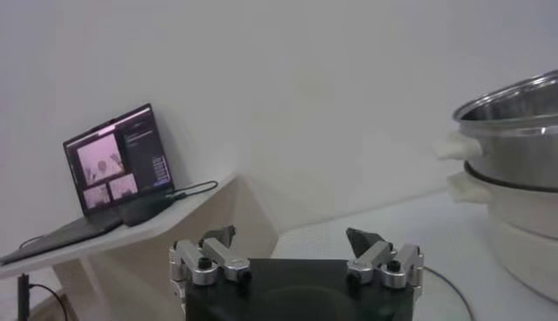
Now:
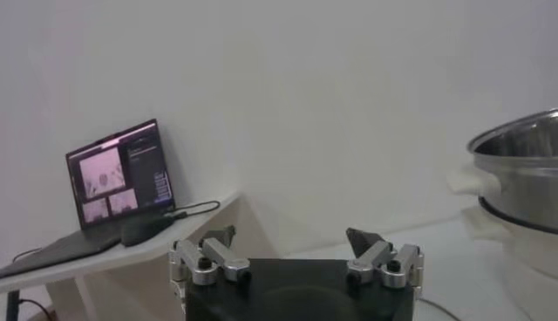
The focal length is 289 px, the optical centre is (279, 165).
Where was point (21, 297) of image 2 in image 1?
[30, 281]
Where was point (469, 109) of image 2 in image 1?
[459, 81]
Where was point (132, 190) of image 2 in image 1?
[131, 175]
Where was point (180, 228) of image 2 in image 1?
[180, 208]
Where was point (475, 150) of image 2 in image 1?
[460, 118]
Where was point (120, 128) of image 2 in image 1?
[116, 114]
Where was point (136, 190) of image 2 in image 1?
[135, 175]
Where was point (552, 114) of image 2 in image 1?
[533, 82]
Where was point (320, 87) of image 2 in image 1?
[312, 65]
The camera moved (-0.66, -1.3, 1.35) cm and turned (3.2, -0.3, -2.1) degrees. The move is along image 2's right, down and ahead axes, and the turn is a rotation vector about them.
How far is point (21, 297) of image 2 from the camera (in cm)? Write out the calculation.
In image 1: (30, 281)
Lens distortion: small
With the camera's turn undone = (30, 281) rotated by (-3.2, 0.3, 2.1) degrees = (22, 290)
Shift in y = 290 - 297 = -7 px, too small to triangulate
Estimated depth ~ 104.4 cm
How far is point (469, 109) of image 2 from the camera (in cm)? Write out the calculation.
In image 1: (459, 81)
Lens distortion: small
With the camera's turn undone = (459, 81) rotated by (-3.2, 0.3, 2.1) degrees = (461, 105)
Shift in x = 461 - 469 = -8 px, too small to triangulate
Estimated depth ~ 61.1 cm
